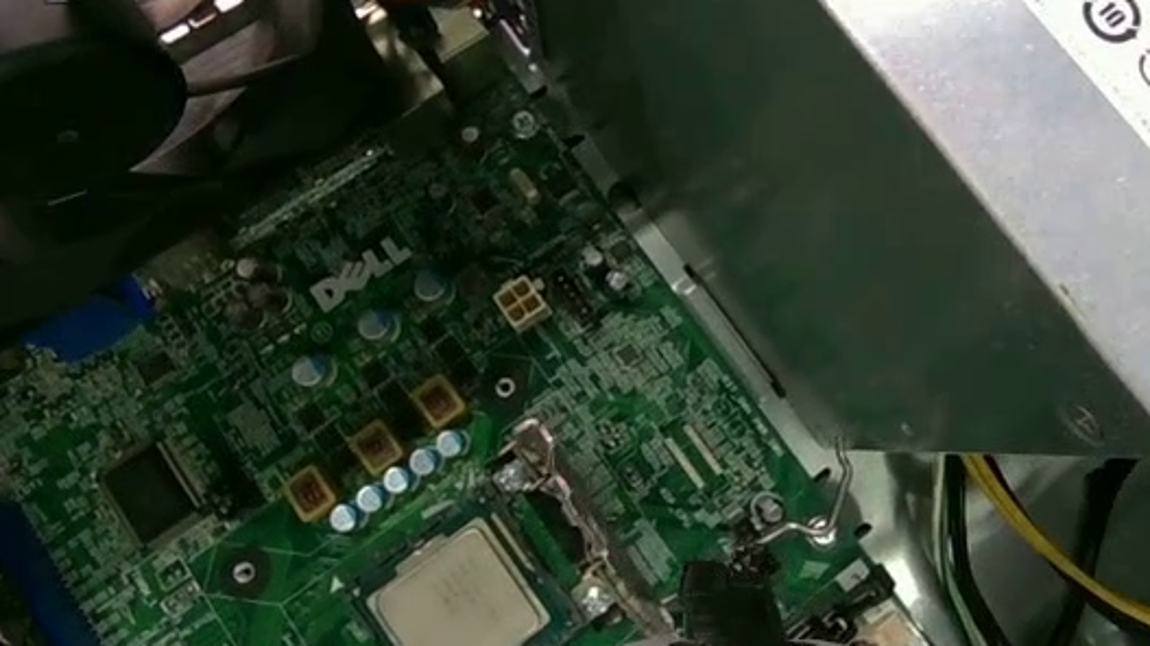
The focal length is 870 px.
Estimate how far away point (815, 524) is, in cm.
21.8
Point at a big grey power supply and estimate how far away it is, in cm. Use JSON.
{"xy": [961, 51], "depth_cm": 9.3}
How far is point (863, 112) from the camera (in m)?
0.101
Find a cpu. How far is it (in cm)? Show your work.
Pixel: (452, 605)
Edge pixels: (391, 642), (523, 572)
Apparent span = √((523 - 391)² + (642 - 572)²) = 149 px
True span ≈ 3.4 cm
Depth = focal length · true span / apparent span = 870 · 3.4 / 149 = 19.9 cm
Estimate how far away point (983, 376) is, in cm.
11.6
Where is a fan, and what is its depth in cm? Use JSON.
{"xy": [108, 7], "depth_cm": 12.3}
